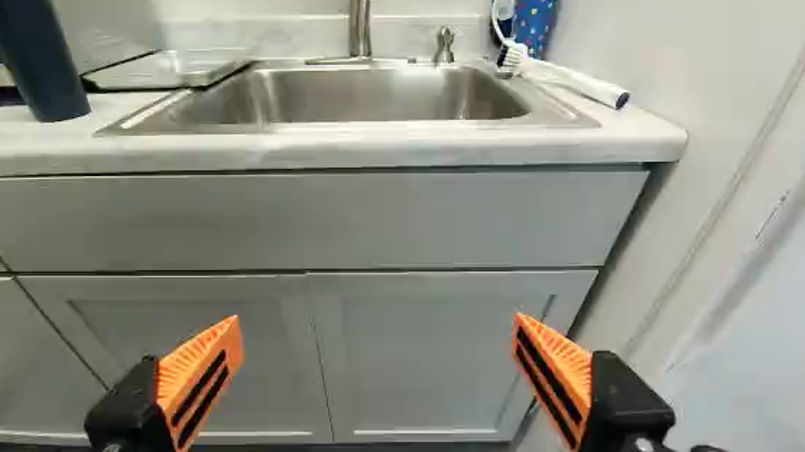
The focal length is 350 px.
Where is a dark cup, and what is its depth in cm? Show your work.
Pixel: (16, 6)
Edges: (3, 58), (64, 36)
Apparent size = √((64 - 3)² + (58 - 36)²) = 65 px
Actual size ≈ 7.8 cm
Depth = focal length × actual size / apparent size = 350 × 7.8 / 65 = 42.0 cm
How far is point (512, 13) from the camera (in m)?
0.74
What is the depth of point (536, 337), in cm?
15.4
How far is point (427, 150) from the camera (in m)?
0.41
